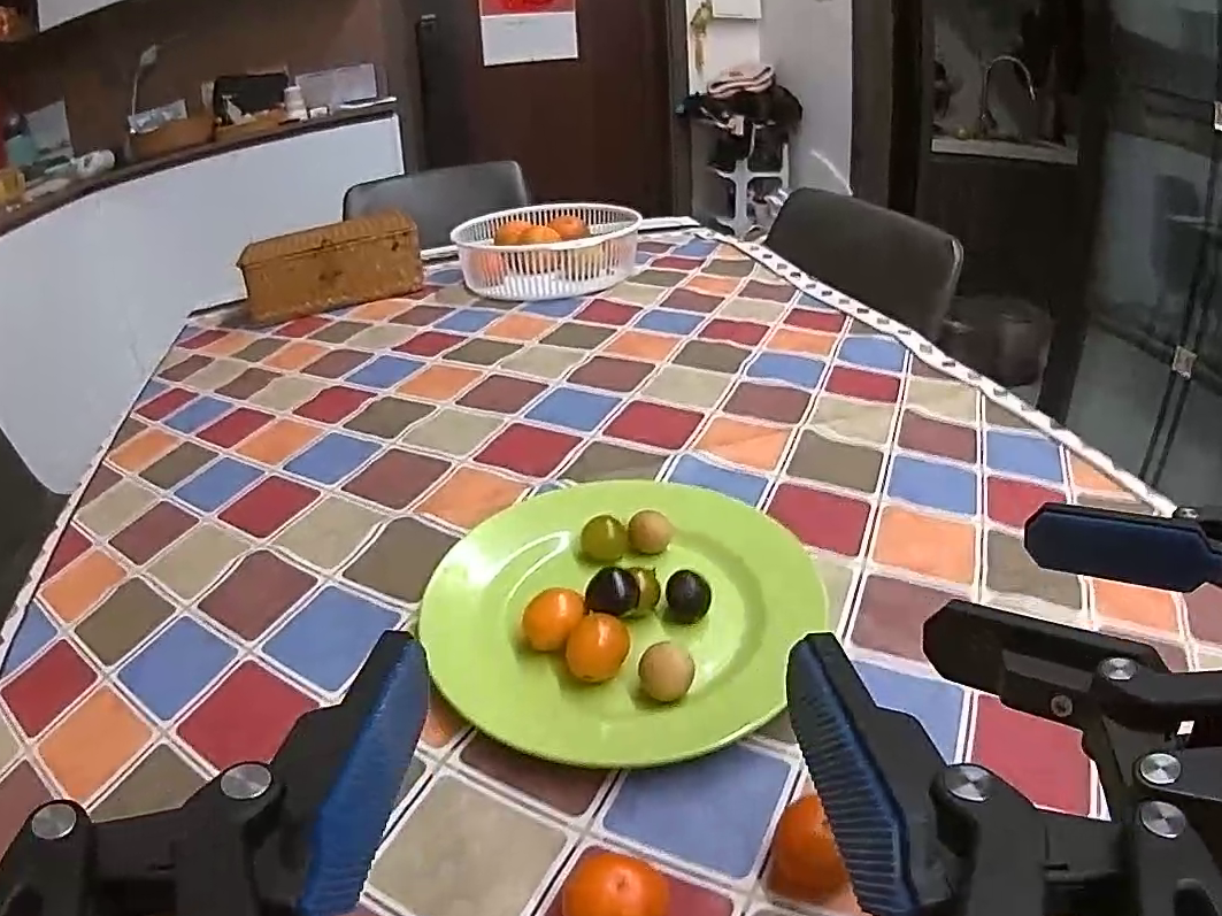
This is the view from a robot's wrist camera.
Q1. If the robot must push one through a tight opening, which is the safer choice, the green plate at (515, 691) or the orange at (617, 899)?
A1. The orange

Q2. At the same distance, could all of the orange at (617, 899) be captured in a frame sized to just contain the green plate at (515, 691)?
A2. Yes

